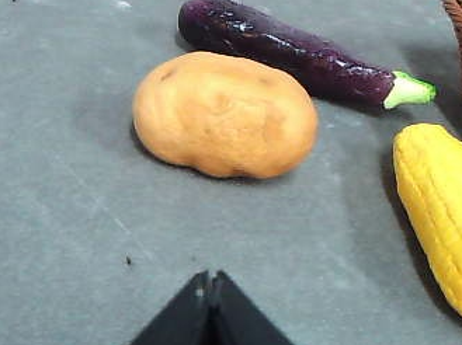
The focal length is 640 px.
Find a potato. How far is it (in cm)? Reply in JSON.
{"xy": [216, 114], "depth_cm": 29.9}
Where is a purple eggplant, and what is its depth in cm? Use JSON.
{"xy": [214, 23], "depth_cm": 41.0}
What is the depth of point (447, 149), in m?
0.325
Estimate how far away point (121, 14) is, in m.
0.460
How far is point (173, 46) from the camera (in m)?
0.436
